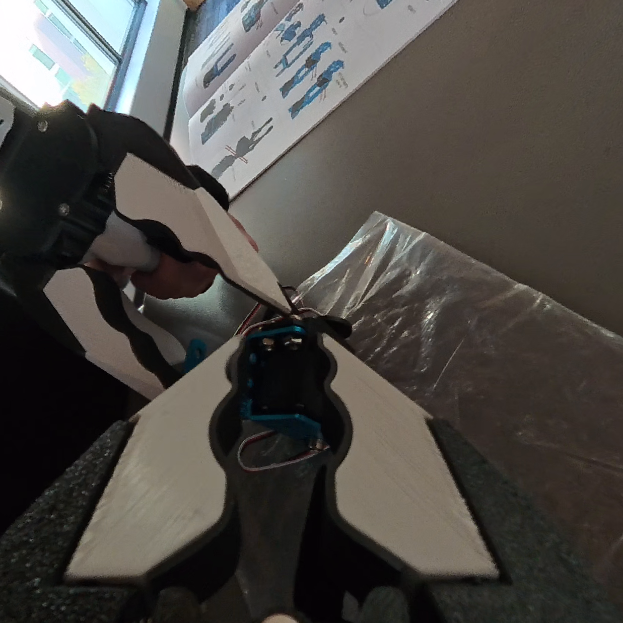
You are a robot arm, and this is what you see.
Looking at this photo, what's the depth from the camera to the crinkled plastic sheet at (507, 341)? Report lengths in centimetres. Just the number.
16.2

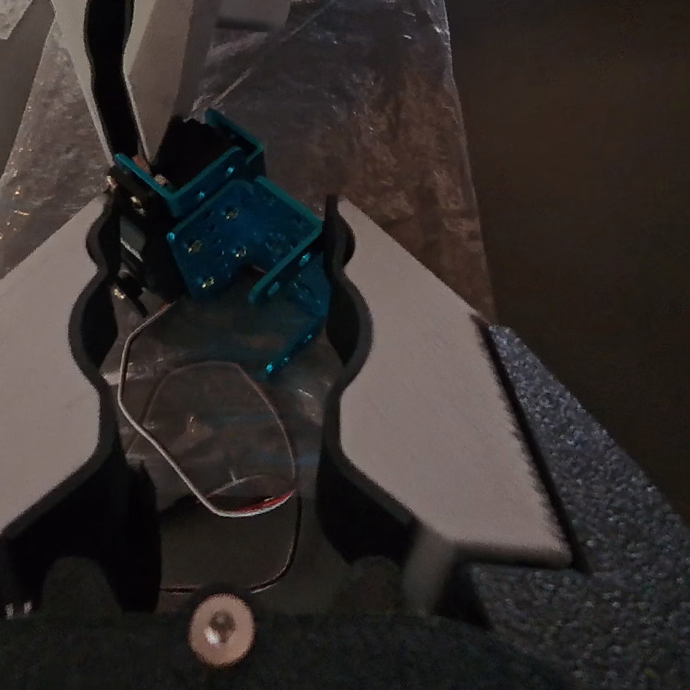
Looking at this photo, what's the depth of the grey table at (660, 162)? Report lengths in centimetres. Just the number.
22.1

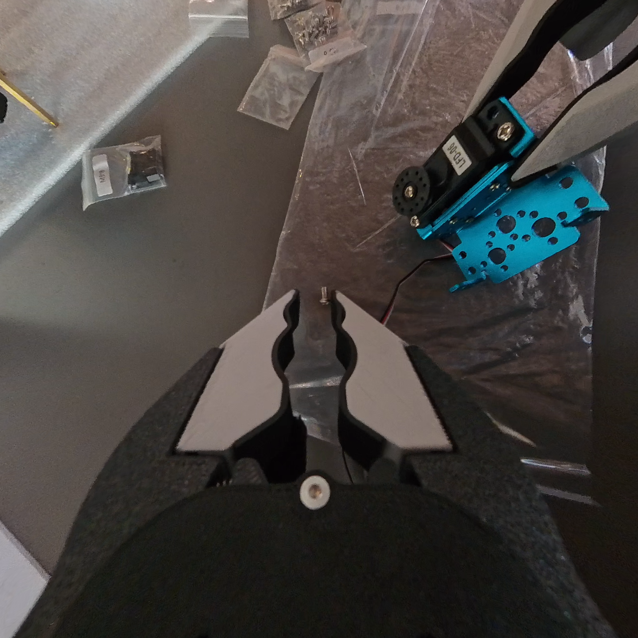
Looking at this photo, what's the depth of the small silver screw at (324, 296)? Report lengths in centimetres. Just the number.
15.7

